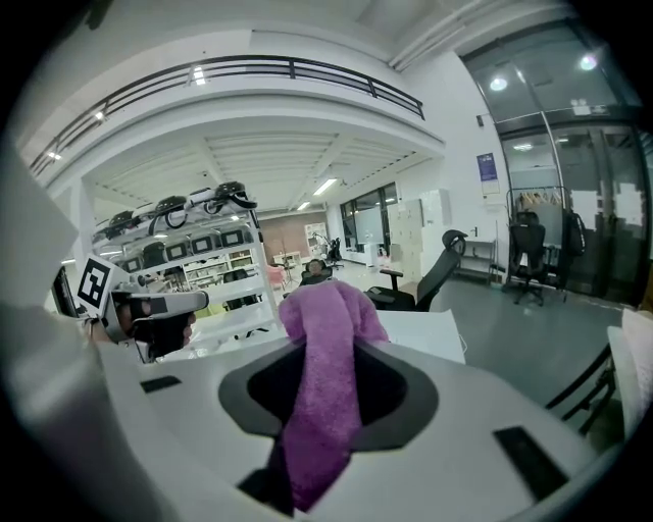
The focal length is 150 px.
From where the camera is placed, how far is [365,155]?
2763 millimetres

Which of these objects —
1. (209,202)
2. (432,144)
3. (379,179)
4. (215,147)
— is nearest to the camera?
(209,202)

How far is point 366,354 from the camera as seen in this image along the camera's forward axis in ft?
0.250

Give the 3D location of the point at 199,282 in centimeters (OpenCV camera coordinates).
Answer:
(-511.5, 80.7, 490.9)

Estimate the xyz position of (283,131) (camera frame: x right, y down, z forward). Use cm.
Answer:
(-64.4, -177.3, 165.9)

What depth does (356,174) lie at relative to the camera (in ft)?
12.790

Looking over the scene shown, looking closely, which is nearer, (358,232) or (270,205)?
(270,205)

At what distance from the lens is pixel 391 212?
10.950 ft

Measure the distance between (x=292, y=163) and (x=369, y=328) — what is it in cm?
334.5

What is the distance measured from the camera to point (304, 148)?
222.4 cm

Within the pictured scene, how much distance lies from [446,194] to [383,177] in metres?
1.854

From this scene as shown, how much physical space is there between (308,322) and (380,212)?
16.357 feet

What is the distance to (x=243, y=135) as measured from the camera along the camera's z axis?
1.509 m

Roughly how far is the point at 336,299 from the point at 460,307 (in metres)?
2.346

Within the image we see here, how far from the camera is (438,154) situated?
2158 millimetres

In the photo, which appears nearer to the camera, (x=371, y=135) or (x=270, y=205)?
(x=371, y=135)

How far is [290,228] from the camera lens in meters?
5.533

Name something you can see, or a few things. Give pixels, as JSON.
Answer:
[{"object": "cloth", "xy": [325, 408]}]
